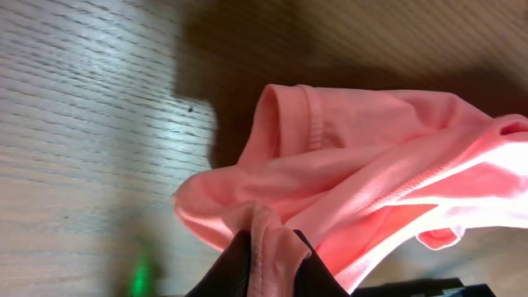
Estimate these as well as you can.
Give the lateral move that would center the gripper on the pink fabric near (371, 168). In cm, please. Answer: Right: 5.1 cm.
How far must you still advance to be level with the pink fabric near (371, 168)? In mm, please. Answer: 39 mm.
